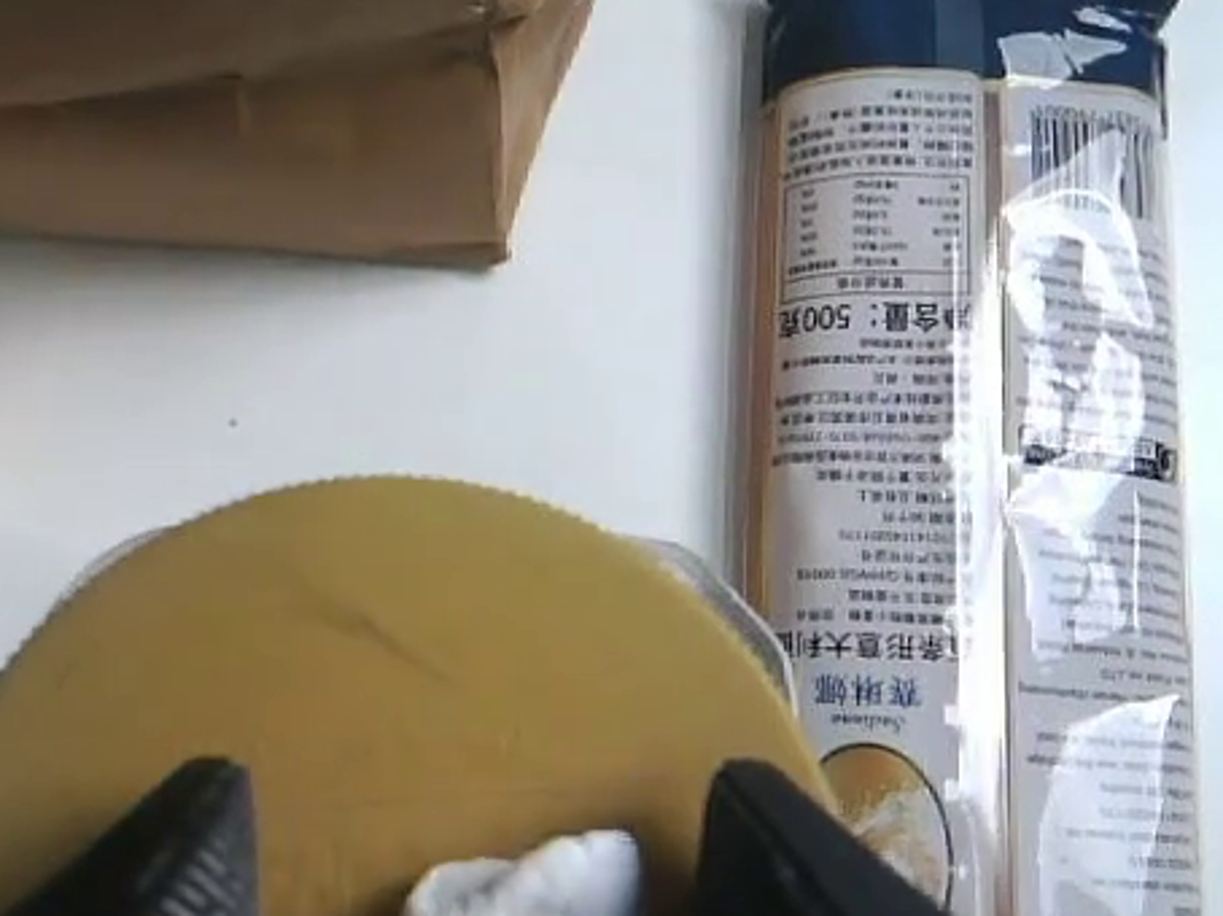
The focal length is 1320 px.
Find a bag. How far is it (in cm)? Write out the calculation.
Position in the image: (968, 553)
Edge pixels: (756, 508), (1182, 496)
Apparent size = sqrt((1182 - 756)**2 + (508 - 496)**2) = 426 px
Physical size ~ 8.7 cm
Depth = focal length * physical size / apparent size = 1320 * 8.7 / 426 = 27.0 cm
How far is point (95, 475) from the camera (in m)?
0.299
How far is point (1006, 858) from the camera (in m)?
0.254
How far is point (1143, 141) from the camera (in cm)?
29.0
